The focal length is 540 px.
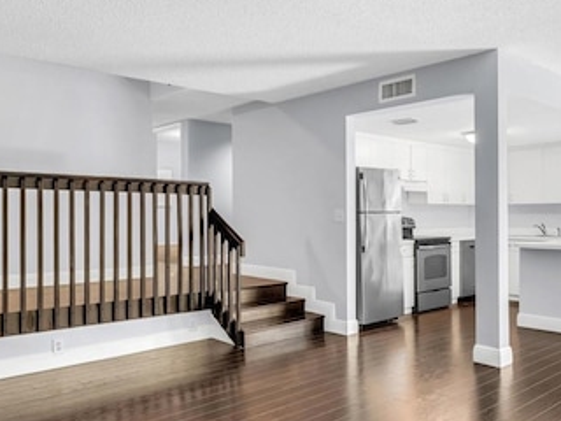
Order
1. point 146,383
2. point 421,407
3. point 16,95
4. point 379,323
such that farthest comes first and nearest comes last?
point 379,323 → point 16,95 → point 146,383 → point 421,407

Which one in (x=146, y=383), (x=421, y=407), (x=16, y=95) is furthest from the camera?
(x=16, y=95)

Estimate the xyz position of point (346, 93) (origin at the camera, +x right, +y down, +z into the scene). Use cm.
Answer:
(68, -121, 559)

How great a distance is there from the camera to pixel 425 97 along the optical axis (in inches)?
190

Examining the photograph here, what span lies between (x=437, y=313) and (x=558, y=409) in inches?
139

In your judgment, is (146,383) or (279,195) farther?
(279,195)

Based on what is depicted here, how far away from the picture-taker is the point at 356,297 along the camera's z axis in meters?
5.94

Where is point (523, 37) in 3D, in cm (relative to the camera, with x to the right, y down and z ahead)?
(182, -130, 404)

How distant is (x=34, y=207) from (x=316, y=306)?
3.10 meters

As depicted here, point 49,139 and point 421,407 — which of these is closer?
point 421,407

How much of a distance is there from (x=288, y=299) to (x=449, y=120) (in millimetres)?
2755

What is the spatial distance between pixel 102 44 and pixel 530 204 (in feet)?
21.3

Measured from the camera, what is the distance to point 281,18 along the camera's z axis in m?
3.63

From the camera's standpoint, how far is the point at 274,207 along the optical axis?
21.3 feet

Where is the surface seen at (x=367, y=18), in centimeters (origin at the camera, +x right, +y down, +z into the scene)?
(59, -129, 364)

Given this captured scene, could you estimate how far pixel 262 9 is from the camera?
3480mm

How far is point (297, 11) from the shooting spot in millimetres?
3509

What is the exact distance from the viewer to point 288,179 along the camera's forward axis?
20.7 ft

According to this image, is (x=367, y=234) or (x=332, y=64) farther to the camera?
(x=367, y=234)

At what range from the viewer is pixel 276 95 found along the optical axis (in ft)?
19.8

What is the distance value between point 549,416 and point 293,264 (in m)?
3.36

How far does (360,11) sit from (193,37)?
127 cm

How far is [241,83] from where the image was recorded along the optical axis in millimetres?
5414
